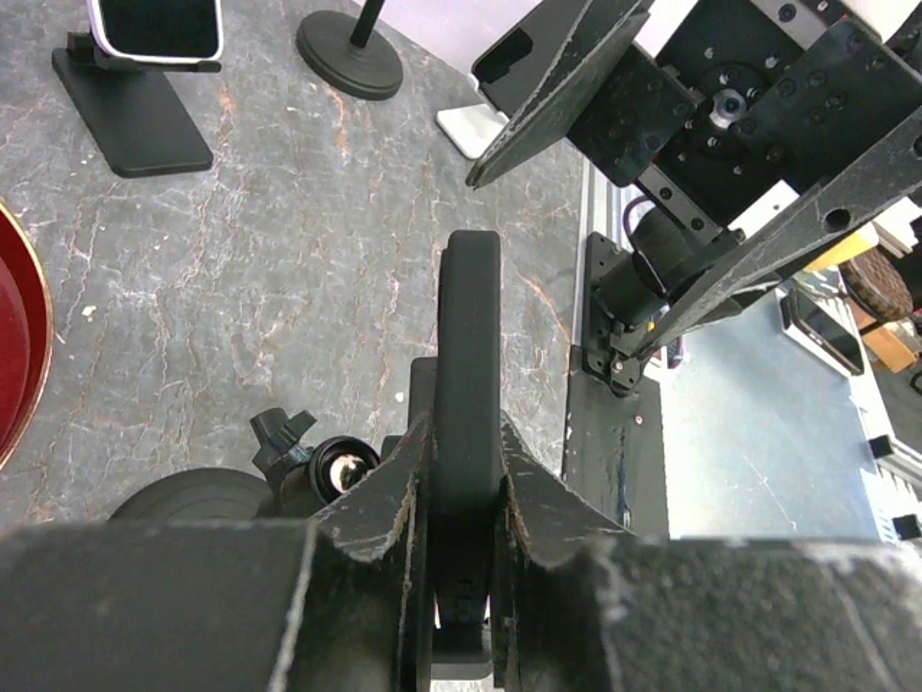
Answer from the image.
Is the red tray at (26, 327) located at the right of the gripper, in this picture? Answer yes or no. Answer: no
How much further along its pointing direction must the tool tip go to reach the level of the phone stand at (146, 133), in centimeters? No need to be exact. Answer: 30
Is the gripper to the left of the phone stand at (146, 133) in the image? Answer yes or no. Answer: no
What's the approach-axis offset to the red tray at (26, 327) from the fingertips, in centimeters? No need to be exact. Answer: 12
